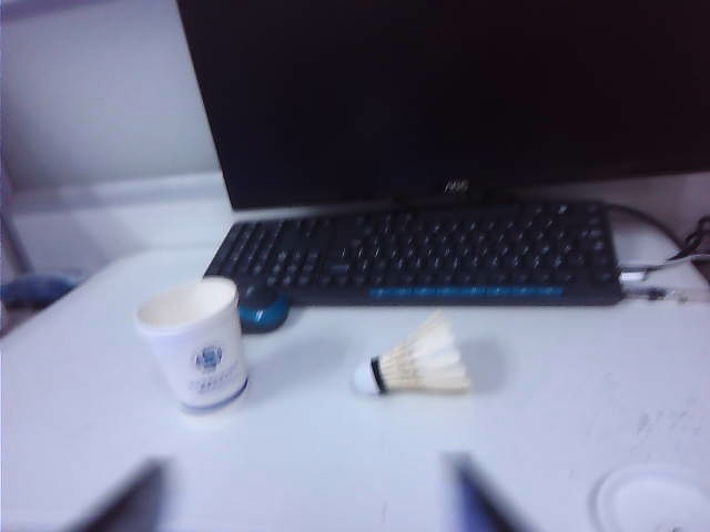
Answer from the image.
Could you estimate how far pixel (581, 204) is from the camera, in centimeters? 53.7 cm
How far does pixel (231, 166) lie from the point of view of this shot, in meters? 0.596 m
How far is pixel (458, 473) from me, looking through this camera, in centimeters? 32.1 cm
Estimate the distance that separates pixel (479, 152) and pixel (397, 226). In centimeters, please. 12.0 cm
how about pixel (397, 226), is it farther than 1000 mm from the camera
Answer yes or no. no
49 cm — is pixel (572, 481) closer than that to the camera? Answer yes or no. yes
